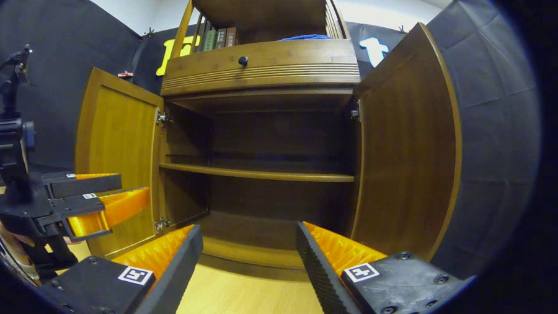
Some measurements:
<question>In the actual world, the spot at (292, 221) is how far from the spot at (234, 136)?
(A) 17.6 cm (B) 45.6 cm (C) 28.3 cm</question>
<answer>B</answer>
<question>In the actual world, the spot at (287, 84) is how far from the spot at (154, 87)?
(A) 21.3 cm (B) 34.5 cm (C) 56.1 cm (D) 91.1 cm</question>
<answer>D</answer>
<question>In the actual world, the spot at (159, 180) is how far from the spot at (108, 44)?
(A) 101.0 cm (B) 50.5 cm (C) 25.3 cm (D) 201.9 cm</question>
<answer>A</answer>
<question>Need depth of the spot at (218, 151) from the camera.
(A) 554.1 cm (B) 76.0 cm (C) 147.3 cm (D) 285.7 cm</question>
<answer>B</answer>
